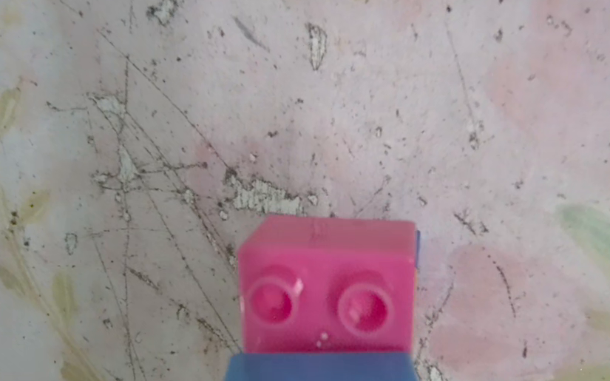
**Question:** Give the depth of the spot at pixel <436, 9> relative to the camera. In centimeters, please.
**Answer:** That's 18.0cm.

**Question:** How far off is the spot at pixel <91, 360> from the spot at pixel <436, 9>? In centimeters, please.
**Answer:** The distance is about 22.4cm.

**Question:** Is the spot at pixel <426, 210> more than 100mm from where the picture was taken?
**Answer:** Yep.

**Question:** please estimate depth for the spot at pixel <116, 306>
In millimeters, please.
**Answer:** Its depth is about 243mm.

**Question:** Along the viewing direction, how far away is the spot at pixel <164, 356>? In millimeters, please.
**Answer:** That's 242mm.

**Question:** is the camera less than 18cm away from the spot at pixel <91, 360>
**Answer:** Nope.

